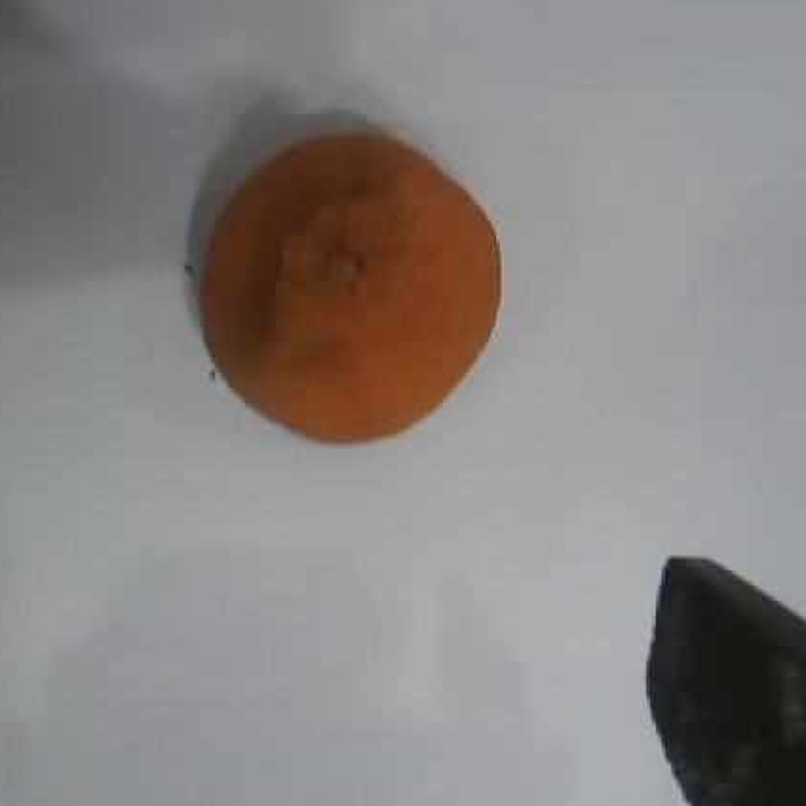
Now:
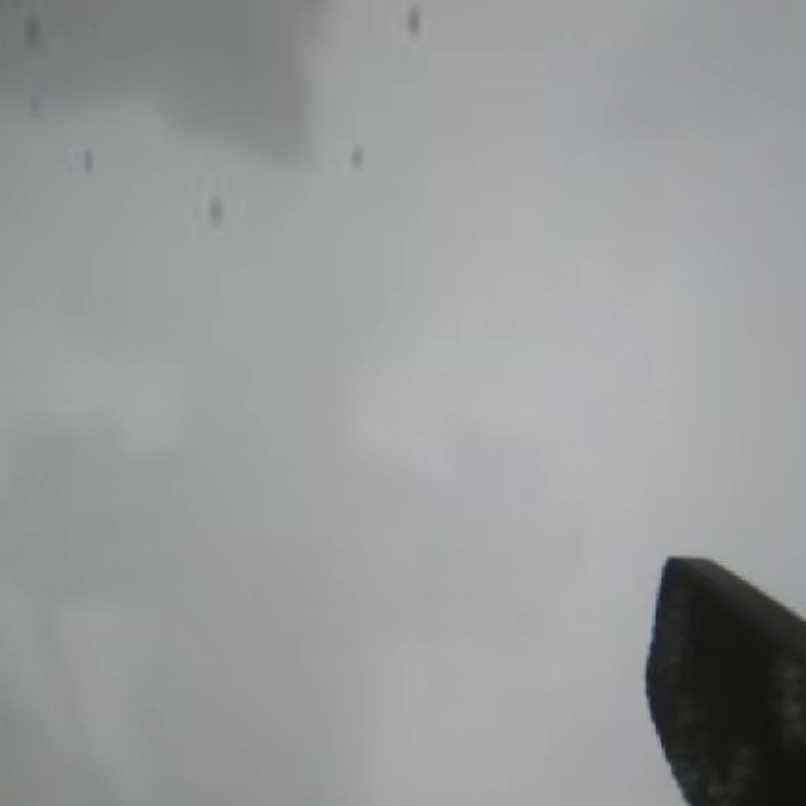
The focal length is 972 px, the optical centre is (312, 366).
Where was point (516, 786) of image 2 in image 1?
out of view
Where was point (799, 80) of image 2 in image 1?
out of view
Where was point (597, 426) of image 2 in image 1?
out of view
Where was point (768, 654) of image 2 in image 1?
on the gripper
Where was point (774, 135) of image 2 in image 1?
out of view
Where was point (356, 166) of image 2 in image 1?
out of view
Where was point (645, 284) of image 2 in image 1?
out of view
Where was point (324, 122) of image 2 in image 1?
out of view
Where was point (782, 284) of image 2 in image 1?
out of view
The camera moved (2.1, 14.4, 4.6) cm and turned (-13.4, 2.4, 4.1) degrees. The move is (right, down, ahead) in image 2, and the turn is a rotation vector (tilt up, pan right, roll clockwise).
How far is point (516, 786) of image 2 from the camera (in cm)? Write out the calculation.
In image 1: out of view, so can't triangulate
Estimated depth: about 31.2 cm
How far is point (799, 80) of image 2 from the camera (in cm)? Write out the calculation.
In image 1: out of view, so can't triangulate
Estimated depth: about 24.4 cm
